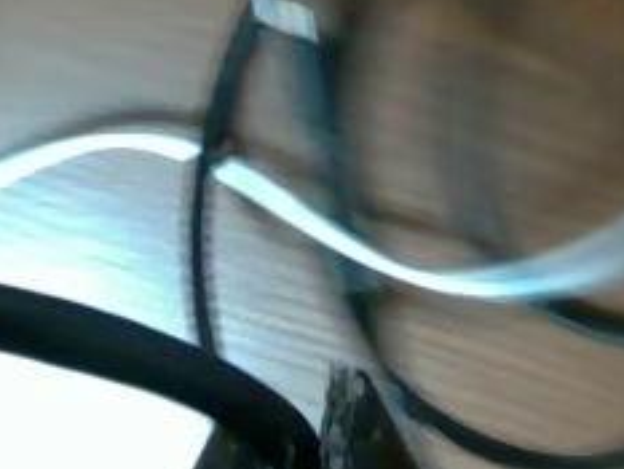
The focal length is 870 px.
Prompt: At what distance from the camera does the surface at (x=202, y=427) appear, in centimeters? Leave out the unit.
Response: 19.8

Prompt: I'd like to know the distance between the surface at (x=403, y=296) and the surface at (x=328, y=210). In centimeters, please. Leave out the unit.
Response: 2.5

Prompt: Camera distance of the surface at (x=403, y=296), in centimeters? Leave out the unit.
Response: 19.0

